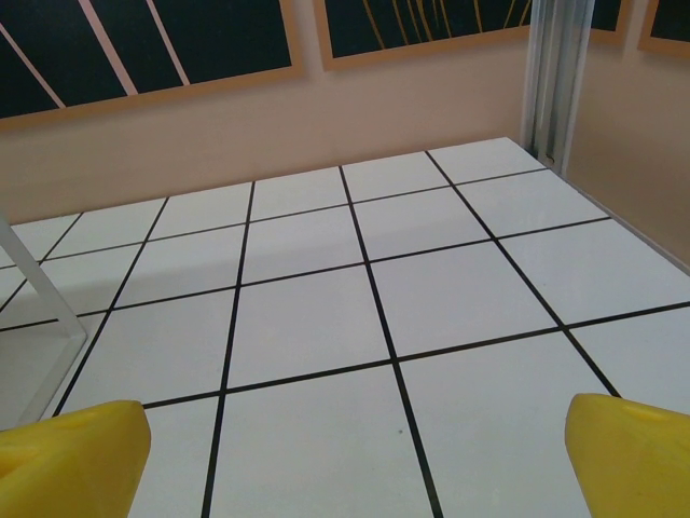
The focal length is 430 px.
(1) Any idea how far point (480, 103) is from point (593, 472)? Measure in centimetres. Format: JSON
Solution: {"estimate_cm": 46.7}
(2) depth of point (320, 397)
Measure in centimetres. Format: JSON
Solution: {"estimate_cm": 23.2}
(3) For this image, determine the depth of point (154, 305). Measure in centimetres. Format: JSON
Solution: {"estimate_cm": 32.0}
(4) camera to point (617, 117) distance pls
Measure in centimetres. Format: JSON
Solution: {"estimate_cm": 39.0}
